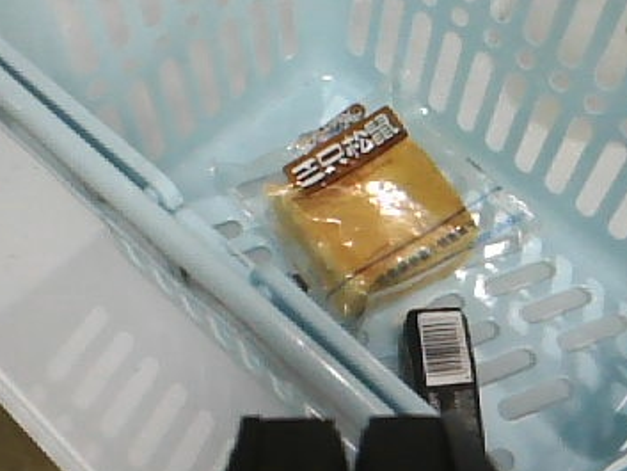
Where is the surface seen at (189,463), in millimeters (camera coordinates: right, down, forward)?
(-56, 103, 397)

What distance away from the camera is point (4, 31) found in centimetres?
31.0

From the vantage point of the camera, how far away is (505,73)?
0.41m

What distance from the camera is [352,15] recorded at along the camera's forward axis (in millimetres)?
465

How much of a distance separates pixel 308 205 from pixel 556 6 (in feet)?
0.45

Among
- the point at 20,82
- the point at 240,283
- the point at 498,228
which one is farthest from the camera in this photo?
the point at 498,228

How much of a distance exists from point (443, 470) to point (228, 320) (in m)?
0.15

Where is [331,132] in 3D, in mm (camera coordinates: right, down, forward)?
(9, -50, 420)

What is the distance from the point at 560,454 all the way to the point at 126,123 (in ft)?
0.82

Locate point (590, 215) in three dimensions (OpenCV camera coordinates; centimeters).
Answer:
(13.7, -1.0, 42.9)

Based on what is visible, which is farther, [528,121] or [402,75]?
[402,75]

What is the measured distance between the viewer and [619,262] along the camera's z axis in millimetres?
431

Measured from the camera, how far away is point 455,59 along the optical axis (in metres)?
0.43

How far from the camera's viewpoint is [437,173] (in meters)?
0.42

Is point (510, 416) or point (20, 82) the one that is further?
point (510, 416)

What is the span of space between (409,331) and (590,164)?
12.2 centimetres

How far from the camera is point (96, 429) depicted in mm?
405

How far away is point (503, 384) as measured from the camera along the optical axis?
408 mm

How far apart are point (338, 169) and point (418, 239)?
0.05 meters

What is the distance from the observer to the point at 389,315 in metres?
0.43

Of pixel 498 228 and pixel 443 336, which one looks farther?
pixel 498 228

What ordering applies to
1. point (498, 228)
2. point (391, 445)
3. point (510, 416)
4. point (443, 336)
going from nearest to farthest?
point (391, 445) < point (443, 336) < point (510, 416) < point (498, 228)

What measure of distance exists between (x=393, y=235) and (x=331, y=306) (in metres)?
0.04
